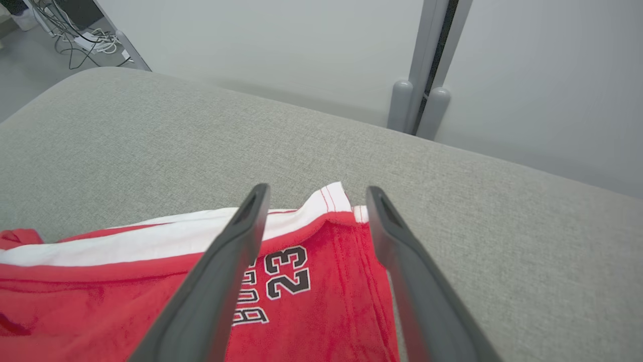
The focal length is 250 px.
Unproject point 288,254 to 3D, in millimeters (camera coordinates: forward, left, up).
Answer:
(180, 23, -56)

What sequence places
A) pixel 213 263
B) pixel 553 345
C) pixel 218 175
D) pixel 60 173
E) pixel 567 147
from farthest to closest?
pixel 567 147 → pixel 60 173 → pixel 218 175 → pixel 553 345 → pixel 213 263

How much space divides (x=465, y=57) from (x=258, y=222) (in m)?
0.446

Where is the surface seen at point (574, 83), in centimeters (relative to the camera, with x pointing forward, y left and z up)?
(33.6, -37.1, 13.8)

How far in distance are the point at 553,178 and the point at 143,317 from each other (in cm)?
34.4

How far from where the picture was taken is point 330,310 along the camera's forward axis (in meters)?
0.155

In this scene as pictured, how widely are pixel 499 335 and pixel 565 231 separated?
0.104 metres

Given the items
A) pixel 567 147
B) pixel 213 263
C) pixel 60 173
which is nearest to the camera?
pixel 213 263

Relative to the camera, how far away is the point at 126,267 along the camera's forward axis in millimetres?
164

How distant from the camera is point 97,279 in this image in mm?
163

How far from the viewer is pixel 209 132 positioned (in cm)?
27.5

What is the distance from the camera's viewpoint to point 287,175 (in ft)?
0.749

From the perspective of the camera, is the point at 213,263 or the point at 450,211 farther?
the point at 450,211

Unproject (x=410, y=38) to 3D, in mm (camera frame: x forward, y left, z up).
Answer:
(403, -150, 233)

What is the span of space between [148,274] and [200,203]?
6.9 cm

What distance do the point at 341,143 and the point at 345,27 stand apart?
29.8 cm

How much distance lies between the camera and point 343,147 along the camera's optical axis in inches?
9.77

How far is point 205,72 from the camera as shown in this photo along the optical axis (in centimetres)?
74.5

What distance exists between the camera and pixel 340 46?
0.469 meters

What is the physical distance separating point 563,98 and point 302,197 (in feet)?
1.443

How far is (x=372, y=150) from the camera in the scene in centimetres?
24.5

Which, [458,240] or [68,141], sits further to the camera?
[68,141]

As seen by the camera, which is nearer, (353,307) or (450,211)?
(353,307)
